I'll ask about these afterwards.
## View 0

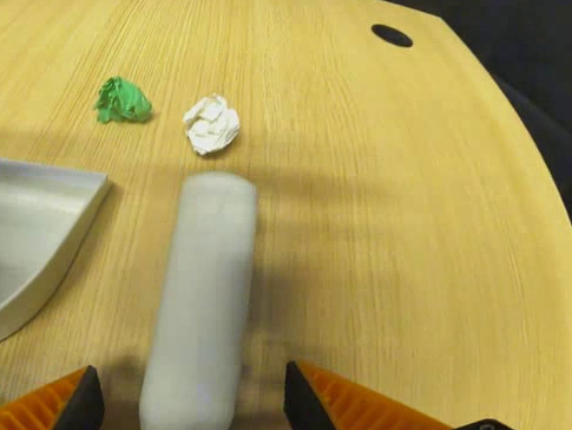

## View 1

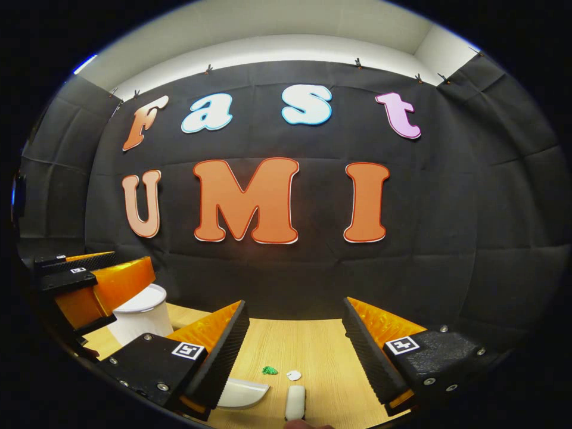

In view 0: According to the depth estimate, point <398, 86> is 37.4 cm from the camera.
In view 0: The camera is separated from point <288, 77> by 33.6 cm.
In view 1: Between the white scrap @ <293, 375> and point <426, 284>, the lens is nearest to the white scrap @ <293, 375>.
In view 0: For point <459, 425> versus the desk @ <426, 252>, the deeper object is the desk @ <426, 252>.
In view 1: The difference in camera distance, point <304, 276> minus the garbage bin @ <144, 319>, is 33.4 cm.
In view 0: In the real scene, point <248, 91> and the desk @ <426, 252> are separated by 19.7 cm, point to point.
